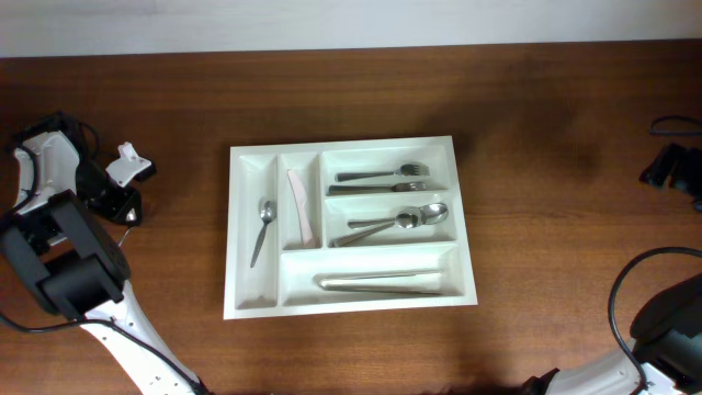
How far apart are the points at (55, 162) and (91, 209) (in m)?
0.24
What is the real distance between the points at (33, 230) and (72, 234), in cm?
5.5
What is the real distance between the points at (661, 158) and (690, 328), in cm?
33.8
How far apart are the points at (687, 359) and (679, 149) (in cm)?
36.3
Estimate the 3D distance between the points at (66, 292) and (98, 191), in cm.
29.0
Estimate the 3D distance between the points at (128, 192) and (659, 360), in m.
0.80
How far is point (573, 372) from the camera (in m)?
0.66
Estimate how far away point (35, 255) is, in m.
0.55
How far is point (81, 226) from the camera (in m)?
0.56
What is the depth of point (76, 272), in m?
0.57
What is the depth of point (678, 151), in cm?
72.3
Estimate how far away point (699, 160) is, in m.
0.70
